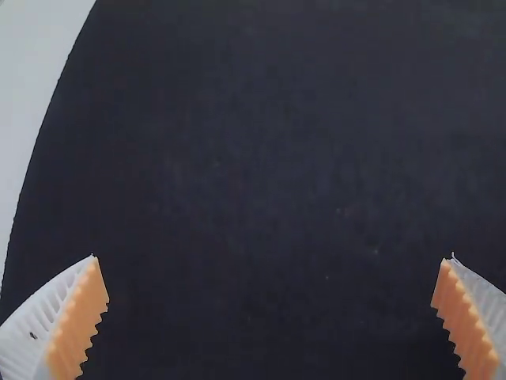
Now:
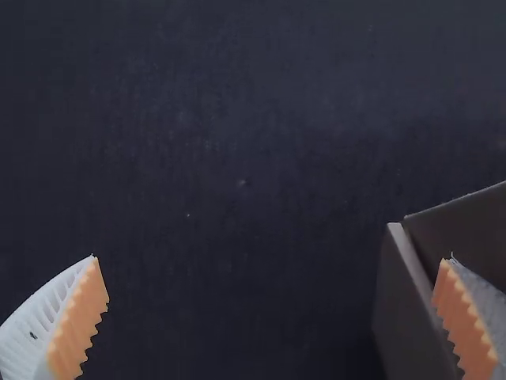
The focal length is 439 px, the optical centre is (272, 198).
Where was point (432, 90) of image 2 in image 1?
out of view
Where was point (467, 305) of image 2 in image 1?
on the gripper
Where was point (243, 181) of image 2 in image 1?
[378, 249]
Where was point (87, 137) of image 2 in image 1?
[226, 190]
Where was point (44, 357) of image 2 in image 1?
on the gripper
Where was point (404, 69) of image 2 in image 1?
out of view
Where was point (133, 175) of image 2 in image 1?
[275, 233]
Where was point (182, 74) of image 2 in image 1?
[321, 144]
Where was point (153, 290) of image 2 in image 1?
[290, 339]
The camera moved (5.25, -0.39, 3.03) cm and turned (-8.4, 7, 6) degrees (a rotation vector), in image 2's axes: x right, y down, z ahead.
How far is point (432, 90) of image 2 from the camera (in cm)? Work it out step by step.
In image 1: out of view, so can't triangulate
Depth ≈ 28.1 cm
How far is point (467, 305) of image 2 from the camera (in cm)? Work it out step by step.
In image 1: it moves with the camera, so can't triangulate
Depth ≈ 10.3 cm
